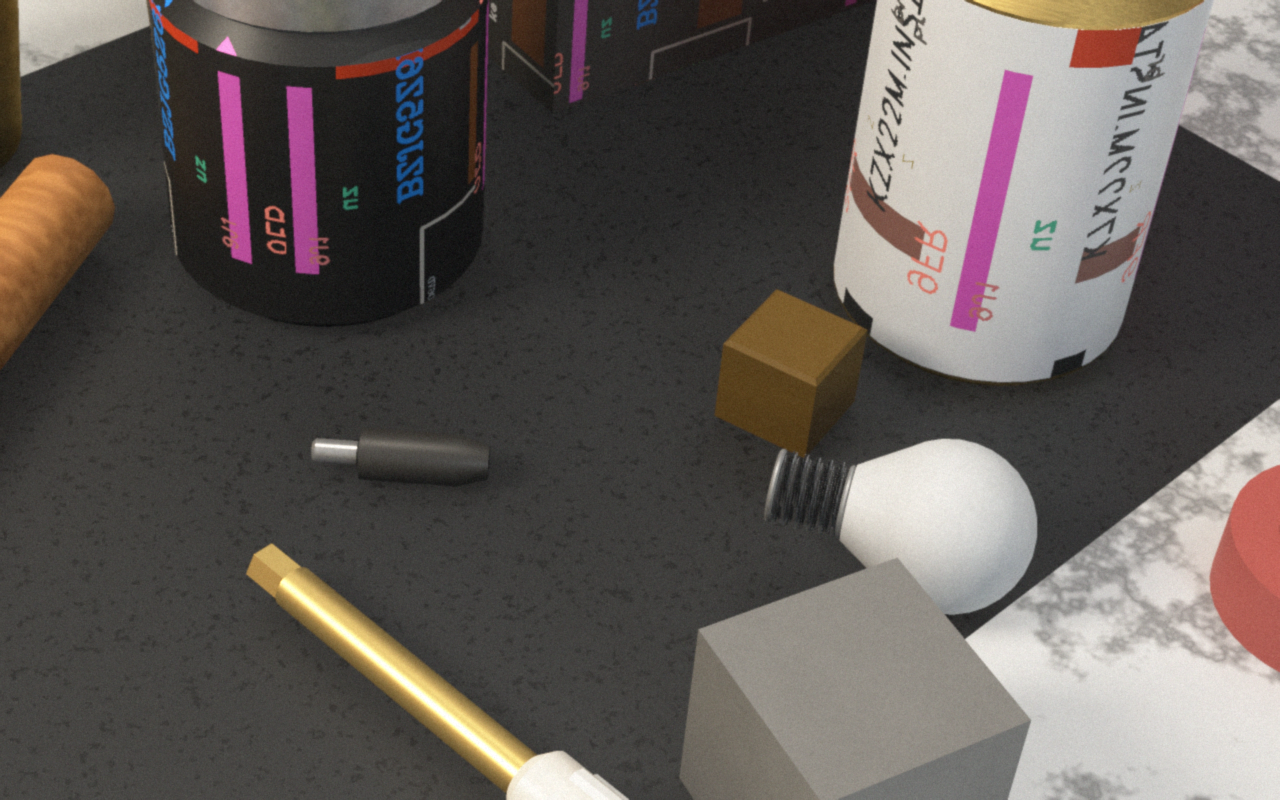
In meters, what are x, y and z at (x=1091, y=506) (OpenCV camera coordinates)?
(0.105, 0.025, 0.500)

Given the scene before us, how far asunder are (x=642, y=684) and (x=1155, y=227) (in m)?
0.218

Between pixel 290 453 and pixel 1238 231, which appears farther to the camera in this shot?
pixel 1238 231

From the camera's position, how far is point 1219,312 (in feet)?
1.827

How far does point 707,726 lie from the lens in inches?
16.27

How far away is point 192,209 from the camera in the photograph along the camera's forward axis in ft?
1.682

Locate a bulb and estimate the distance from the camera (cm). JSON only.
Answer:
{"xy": [920, 516], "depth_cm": 44.9}

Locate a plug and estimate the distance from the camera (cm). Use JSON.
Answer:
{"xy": [409, 457], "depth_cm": 48.3}

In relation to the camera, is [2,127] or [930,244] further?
[2,127]

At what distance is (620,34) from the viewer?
1.964ft

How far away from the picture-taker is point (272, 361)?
0.518 metres

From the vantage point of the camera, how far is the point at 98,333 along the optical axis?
0.522 meters

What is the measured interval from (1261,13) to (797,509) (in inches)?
11.66

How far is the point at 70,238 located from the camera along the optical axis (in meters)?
0.519

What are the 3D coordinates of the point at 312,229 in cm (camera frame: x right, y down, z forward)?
(-7.6, -4.0, 50.1)

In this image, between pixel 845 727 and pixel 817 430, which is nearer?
pixel 845 727

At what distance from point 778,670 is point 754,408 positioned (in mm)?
116

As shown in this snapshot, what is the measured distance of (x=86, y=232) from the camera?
1.723 feet

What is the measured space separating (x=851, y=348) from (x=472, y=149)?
103 millimetres
